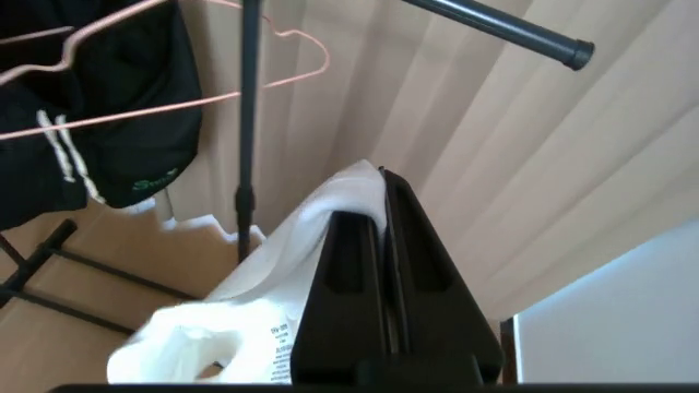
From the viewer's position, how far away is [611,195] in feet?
2.95

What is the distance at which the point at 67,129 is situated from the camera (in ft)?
1.69

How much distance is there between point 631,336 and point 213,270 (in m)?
1.34

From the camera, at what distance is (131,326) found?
117.0 centimetres

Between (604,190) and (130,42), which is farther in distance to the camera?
(604,190)

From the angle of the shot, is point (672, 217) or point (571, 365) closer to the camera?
point (672, 217)

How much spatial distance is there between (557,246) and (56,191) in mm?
1277

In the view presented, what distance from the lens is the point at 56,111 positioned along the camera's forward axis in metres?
0.49

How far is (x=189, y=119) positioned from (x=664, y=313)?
1.16m

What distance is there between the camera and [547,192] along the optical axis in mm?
951

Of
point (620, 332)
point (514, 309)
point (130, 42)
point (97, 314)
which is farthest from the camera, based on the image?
point (514, 309)

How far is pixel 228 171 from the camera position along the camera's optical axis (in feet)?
3.81

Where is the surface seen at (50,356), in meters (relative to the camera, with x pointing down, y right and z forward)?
(0.492, -0.922, 1.077)

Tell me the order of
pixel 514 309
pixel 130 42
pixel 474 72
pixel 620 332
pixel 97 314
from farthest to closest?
pixel 514 309 > pixel 97 314 > pixel 620 332 > pixel 474 72 > pixel 130 42

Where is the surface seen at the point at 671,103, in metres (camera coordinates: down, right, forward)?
(-0.190, 0.647, 0.704)

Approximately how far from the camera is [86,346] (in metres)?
1.12

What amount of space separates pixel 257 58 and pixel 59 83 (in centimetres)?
33.2

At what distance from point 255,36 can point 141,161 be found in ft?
1.44

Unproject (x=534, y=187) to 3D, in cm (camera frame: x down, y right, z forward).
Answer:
(-2.7, 49.9, 94.7)

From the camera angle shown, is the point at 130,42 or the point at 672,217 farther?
the point at 672,217

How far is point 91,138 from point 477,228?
40.55 inches

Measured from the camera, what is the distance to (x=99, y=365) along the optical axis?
3.571 ft

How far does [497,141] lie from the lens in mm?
879
